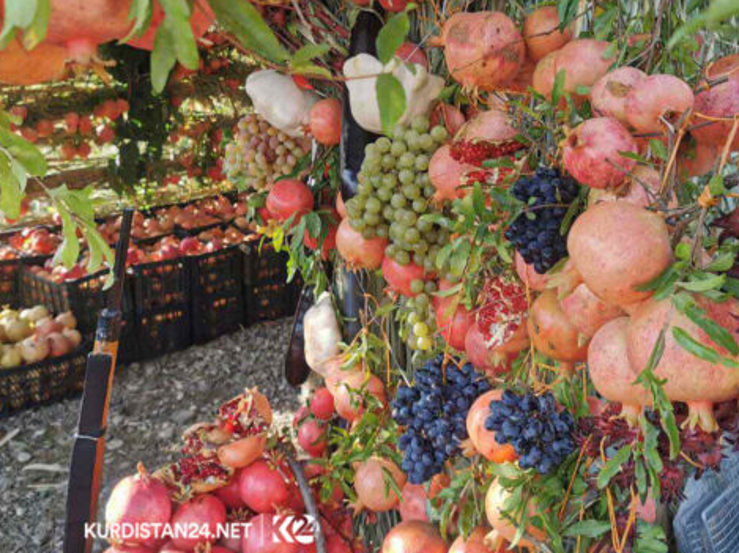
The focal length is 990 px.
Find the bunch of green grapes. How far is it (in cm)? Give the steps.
Position in the image: (401, 194)
Edge pixels: (401, 263), (404, 126)
Size in pixels = sqrt((404 - 401)**2 + (263 - 126)**2) = 137 px
True size ~ 17.6 cm
Depth = focal length * true size / size in pixels = 990 * 17.6 / 137 = 127.2 cm
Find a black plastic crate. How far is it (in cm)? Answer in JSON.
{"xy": [25, 385], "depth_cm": 281.2}
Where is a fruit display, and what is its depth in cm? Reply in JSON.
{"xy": [219, 536], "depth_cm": 154.3}
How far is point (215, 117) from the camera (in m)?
3.807
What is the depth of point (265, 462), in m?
1.585
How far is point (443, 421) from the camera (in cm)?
117.8
